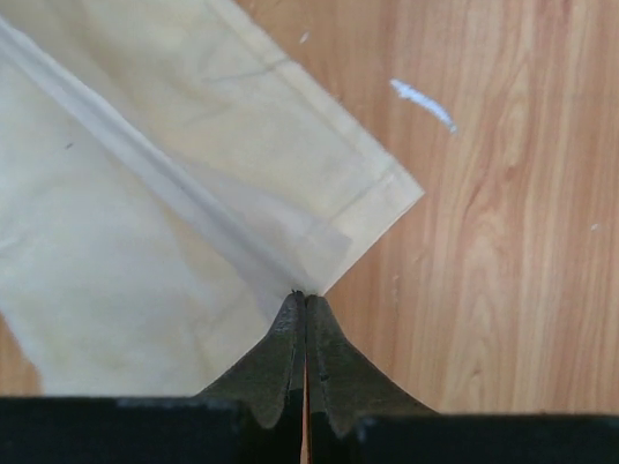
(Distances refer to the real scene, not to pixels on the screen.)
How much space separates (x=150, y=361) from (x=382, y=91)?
15.7cm

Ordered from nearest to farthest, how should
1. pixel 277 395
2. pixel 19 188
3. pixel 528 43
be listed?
pixel 277 395
pixel 528 43
pixel 19 188

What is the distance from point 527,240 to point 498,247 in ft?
0.039

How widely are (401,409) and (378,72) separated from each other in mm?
163

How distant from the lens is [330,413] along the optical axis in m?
0.067

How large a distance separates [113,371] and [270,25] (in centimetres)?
16.8

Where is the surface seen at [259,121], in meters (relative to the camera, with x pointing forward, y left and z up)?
(0.211, 0.021, 0.046)

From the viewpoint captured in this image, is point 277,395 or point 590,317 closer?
point 277,395

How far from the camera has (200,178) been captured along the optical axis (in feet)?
0.692

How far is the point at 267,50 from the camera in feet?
0.680

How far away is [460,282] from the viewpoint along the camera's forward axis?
21.4 centimetres

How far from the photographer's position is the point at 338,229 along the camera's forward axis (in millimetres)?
212

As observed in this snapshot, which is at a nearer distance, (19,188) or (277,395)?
(277,395)

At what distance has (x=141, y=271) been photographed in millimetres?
222

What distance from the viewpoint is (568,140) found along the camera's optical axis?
7.90 inches

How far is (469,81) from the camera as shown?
20.2 centimetres

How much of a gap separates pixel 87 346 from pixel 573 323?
0.217m

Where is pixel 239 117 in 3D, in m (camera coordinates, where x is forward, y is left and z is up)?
(0.212, 0.029, 0.048)

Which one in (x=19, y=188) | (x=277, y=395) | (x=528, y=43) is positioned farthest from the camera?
(x=19, y=188)

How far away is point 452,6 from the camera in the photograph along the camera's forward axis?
7.81 inches

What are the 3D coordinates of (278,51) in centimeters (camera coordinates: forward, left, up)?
(20.7, 1.3, 7.4)

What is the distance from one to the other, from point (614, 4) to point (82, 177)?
0.226m

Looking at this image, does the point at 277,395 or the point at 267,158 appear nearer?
the point at 277,395
